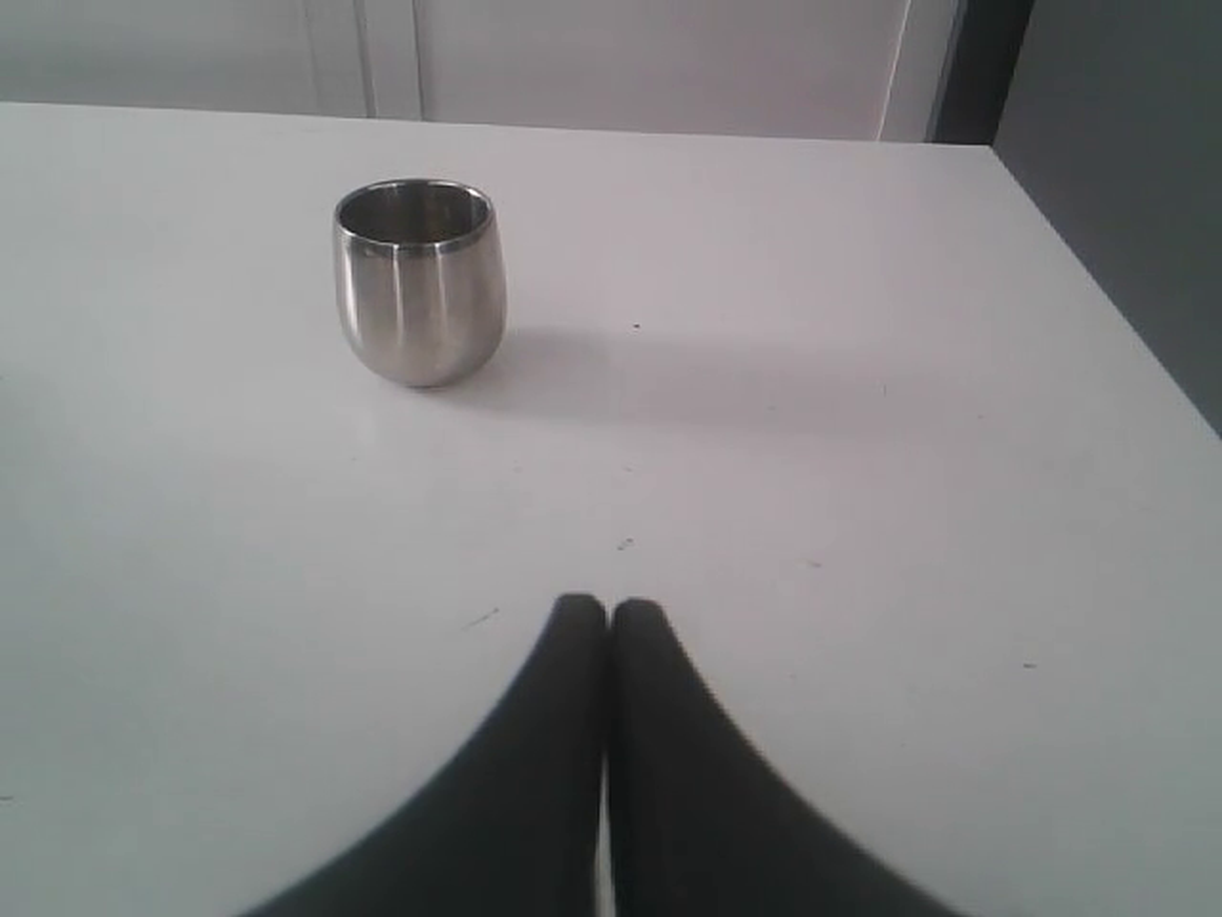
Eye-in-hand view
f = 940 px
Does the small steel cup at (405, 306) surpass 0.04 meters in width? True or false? true
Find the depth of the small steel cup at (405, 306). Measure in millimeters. approx. 398 millimeters
